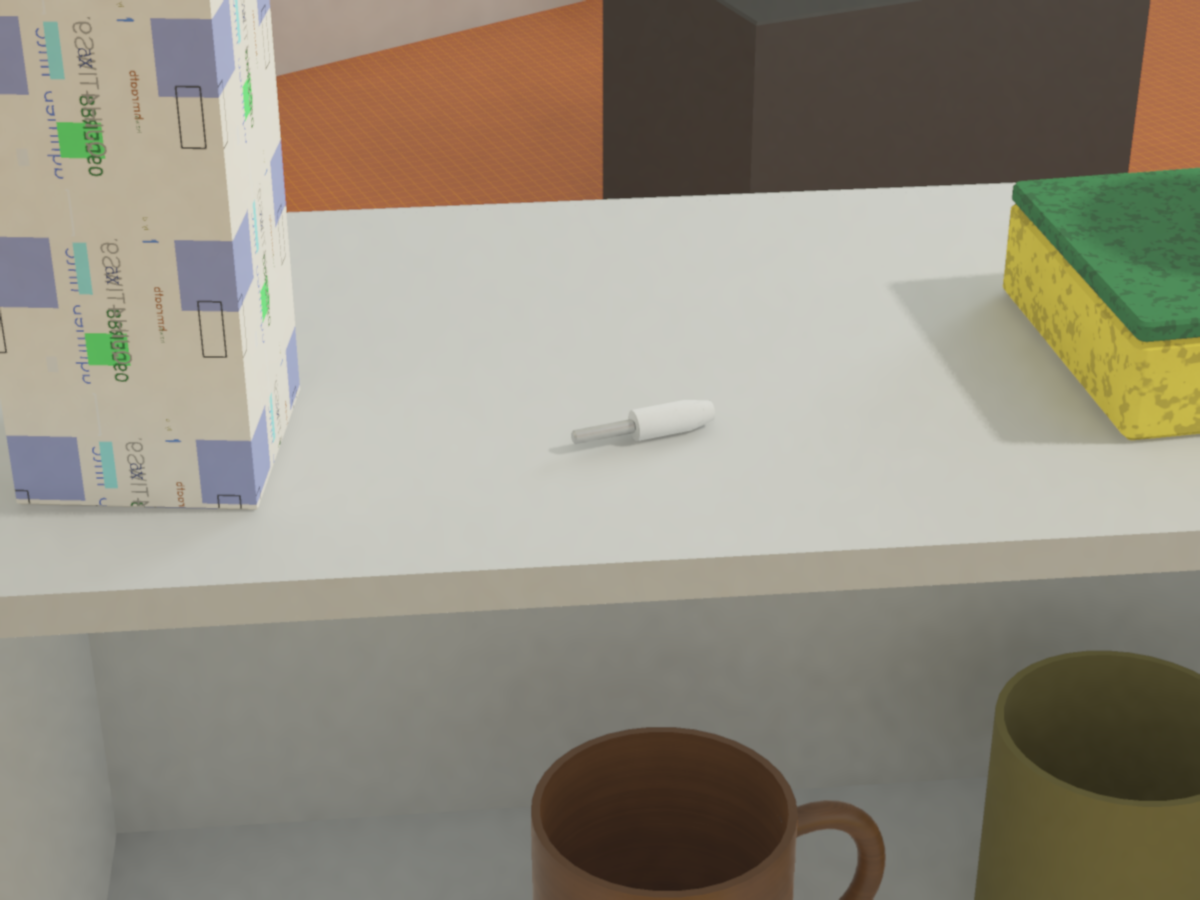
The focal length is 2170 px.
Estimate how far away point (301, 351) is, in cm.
64.1
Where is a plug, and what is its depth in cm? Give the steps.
Location: (652, 422)
Edges: (571, 437), (714, 409)
Size in pixels = sqrt((714 - 571)^2 + (437 - 409)^2) = 146 px
Actual size: about 4.2 cm
Distance = focal length * actual size / size in pixels = 2170 * 4.2 / 146 = 62.4 cm
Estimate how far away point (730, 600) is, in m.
0.822
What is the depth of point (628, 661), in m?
0.831
